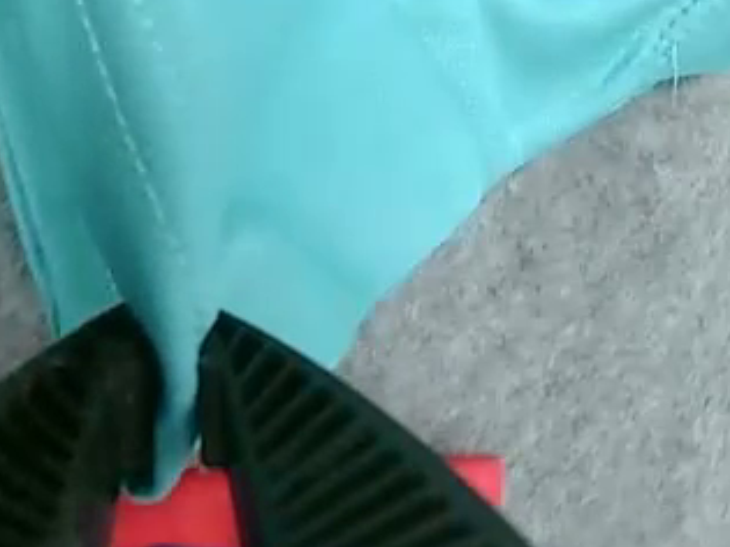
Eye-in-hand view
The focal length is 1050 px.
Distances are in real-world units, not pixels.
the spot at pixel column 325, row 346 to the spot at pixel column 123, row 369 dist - 3 in.
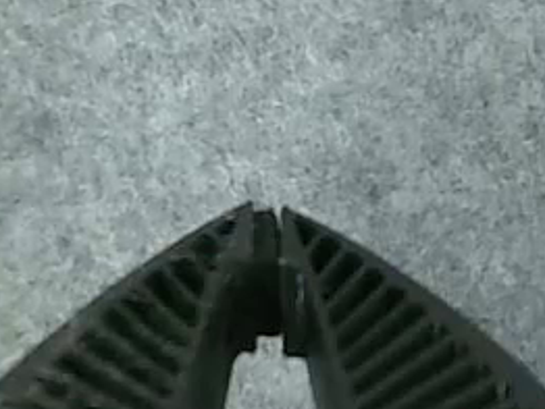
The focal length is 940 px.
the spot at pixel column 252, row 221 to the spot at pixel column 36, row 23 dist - 3 in.
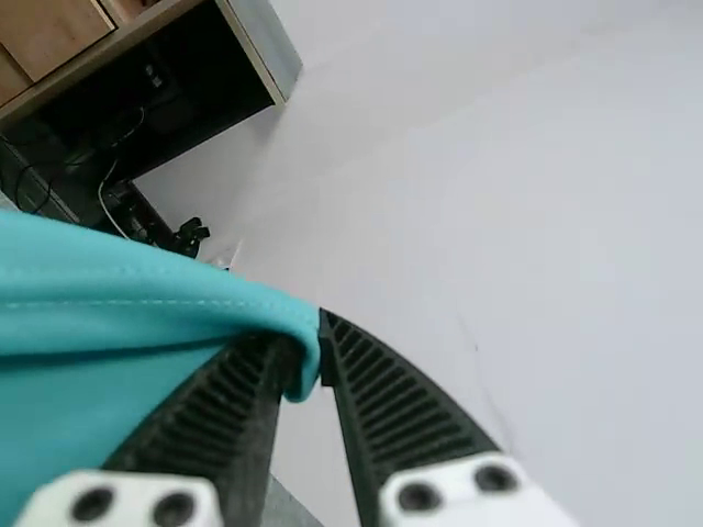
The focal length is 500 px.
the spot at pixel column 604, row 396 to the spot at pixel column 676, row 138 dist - 17 in.
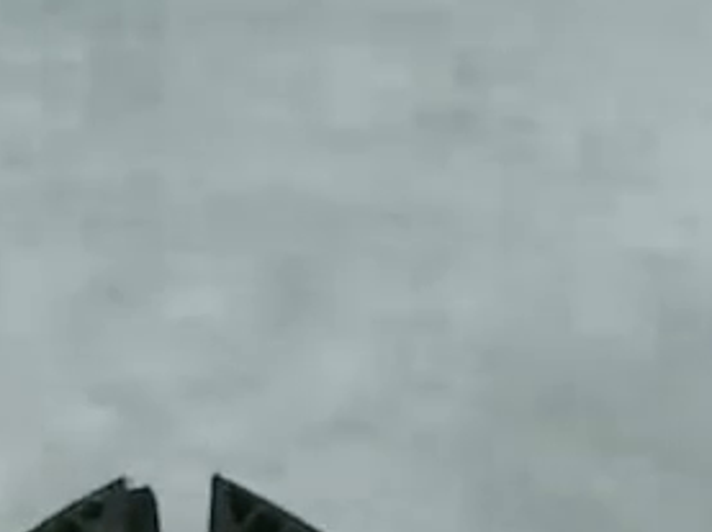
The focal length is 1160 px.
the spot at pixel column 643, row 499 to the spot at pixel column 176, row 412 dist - 4 in.
